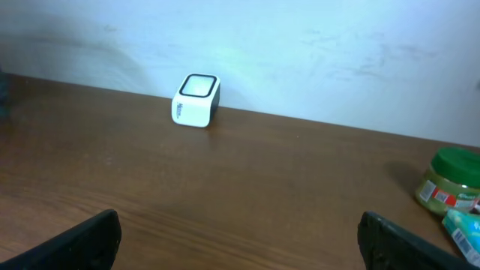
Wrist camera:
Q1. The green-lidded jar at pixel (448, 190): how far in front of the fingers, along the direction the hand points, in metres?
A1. 0.199 m

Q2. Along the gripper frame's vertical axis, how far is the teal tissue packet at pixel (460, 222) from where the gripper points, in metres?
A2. Down: 0.158 m

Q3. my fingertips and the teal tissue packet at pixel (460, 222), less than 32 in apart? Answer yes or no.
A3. Yes

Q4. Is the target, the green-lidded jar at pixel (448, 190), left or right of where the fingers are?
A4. Right

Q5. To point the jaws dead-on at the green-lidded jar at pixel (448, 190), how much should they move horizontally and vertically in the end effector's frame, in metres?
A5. Right: 0.288 m, then down: 0.136 m

